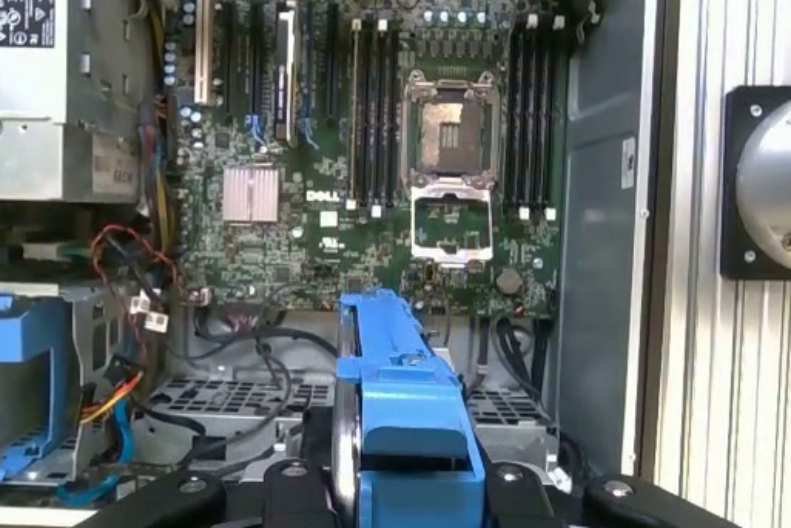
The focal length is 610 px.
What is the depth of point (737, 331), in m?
0.519
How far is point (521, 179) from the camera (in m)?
0.488
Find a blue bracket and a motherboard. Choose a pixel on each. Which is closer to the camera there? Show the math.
Blue bracket: pixel (421, 494), depth ~ 10.1 cm
Motherboard: pixel (366, 111), depth ~ 48.5 cm
Comparison: 10.1 < 48.5
Closer to the camera: blue bracket
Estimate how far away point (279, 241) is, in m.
0.496
